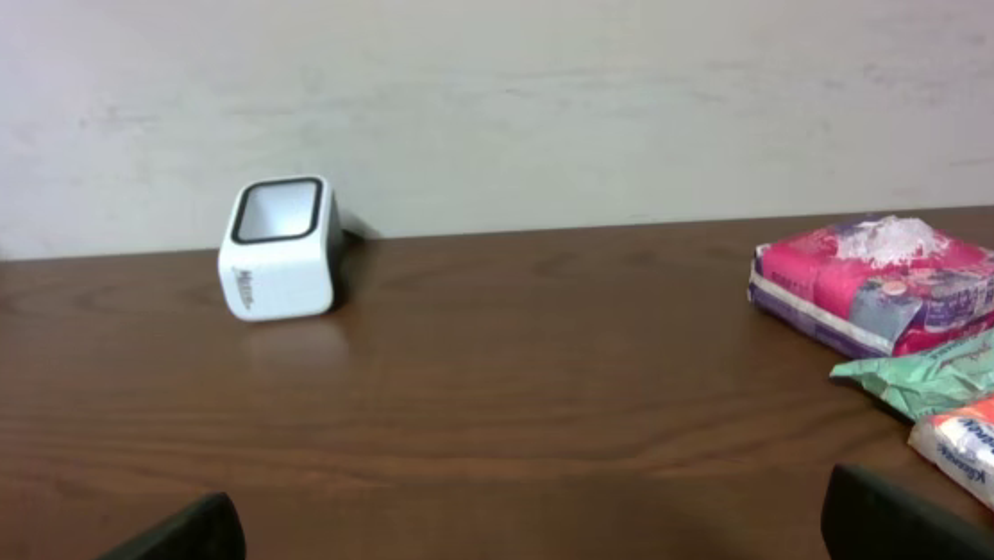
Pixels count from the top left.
<question>Determine the left-right offset of the teal packet at x=932, y=381 from the fingertips. [m] A rough figure will do.</question>
<answer>0.23 meters right or so.</answer>
<question>How far in the gripper's pointing direction does the teal packet at x=932, y=381 lie beyond the fingertips, in m? A rough figure will do.</question>
<answer>0.21 meters forward.</answer>
